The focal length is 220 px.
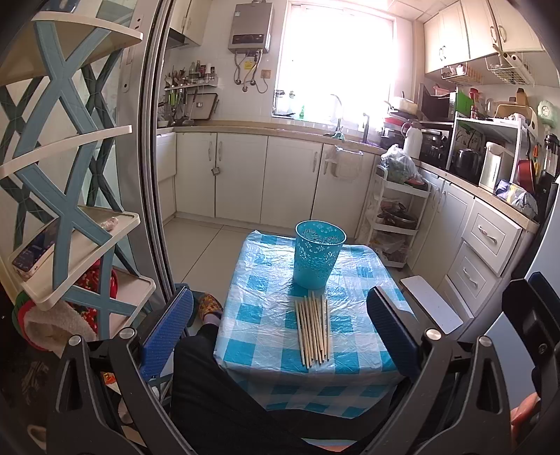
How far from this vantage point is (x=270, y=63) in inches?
60.31

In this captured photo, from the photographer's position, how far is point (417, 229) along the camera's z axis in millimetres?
1246

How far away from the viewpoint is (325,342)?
1.357ft

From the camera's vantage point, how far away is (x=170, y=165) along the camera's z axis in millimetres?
1437

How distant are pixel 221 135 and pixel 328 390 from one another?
4.972 ft

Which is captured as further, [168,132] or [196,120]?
[196,120]

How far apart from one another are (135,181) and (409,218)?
147.0 cm

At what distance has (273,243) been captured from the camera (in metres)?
0.764

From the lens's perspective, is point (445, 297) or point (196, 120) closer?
point (445, 297)

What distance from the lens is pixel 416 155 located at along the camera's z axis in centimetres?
129.1

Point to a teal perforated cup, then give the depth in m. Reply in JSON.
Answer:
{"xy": [319, 257], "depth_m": 0.520}

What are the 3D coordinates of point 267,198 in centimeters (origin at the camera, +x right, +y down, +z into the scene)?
(-7.9, -21.2, 155.5)

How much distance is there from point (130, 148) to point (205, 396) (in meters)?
0.499

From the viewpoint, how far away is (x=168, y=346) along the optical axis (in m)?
0.076

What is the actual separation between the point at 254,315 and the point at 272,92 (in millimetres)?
1855

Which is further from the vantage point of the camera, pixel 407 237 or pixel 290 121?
pixel 290 121

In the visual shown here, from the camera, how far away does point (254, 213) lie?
5.333 ft

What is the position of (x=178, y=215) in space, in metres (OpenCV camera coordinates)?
(-0.859, -0.104, 1.717)

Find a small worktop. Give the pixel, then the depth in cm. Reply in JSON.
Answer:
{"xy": [367, 266], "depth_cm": 69.6}
